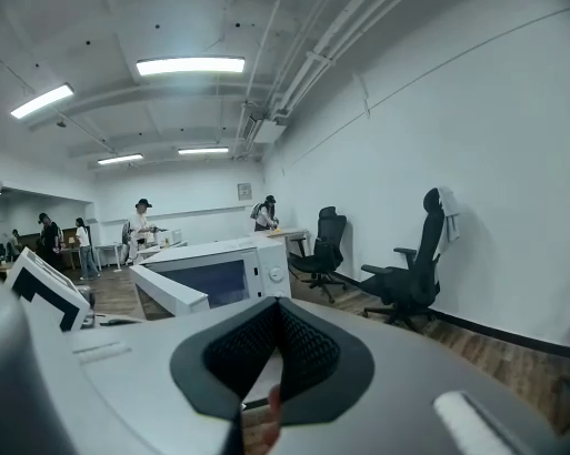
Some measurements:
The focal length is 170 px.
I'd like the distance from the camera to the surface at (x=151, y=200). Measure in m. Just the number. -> 4.38
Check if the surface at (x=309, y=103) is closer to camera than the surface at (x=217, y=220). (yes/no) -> yes
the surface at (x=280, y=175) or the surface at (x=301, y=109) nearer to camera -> surface at (x=301, y=109)
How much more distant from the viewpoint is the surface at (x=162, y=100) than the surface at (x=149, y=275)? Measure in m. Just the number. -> 1.72
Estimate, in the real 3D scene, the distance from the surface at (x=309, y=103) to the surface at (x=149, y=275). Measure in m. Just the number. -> 3.30
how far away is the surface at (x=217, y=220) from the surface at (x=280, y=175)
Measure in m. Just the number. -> 2.63
